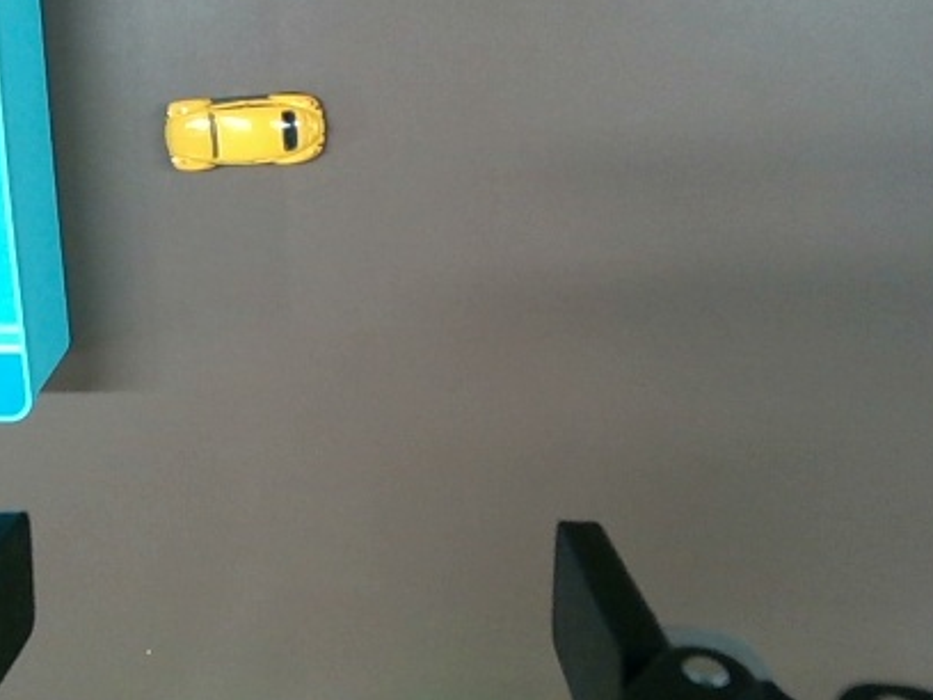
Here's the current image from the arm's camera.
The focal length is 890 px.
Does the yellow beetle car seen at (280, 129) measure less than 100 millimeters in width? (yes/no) yes
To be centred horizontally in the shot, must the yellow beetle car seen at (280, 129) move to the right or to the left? right
